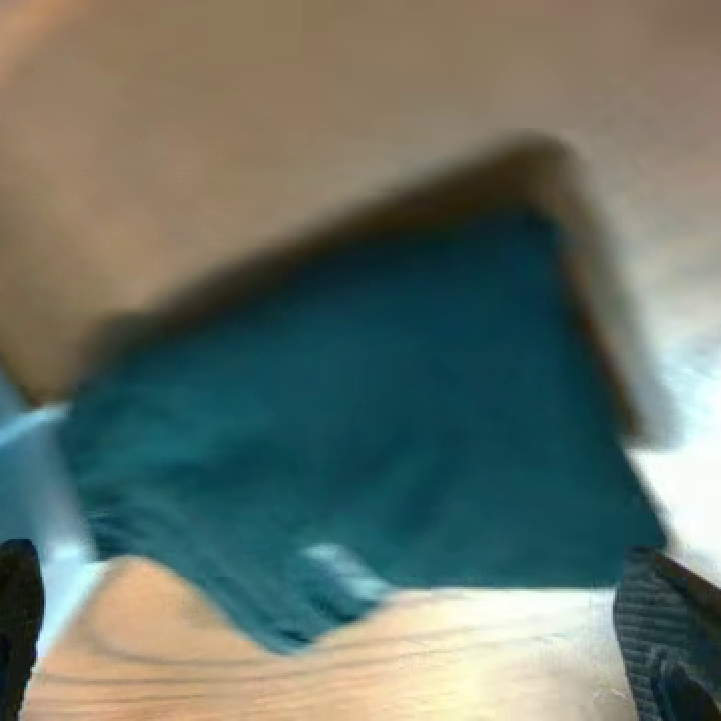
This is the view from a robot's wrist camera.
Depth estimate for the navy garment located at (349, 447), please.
About 20.3 centimeters.
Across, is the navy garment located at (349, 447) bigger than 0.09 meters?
Yes.
